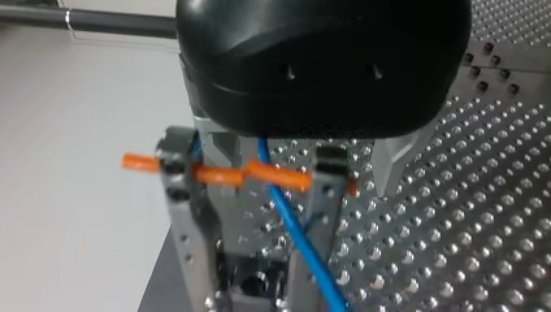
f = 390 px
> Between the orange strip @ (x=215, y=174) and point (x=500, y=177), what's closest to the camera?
The orange strip @ (x=215, y=174)
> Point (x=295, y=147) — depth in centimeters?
32.0 cm
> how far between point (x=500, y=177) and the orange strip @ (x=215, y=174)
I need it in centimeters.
29.9 cm
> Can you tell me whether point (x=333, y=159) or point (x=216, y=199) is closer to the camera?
Point (x=333, y=159)
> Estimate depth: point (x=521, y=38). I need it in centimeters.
48.4 cm
